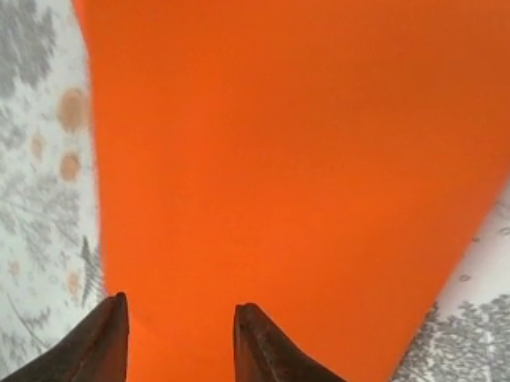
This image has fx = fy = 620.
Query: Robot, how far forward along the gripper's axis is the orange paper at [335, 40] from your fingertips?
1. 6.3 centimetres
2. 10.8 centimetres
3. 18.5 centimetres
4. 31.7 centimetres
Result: 2. 10.8 centimetres
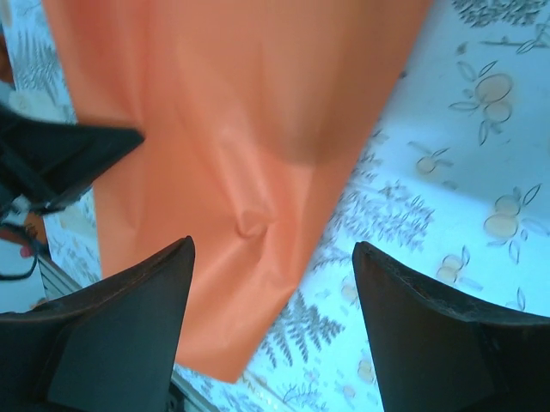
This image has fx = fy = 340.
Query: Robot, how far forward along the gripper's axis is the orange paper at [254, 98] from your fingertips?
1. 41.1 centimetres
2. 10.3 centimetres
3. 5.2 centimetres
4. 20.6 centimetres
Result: 2. 10.3 centimetres
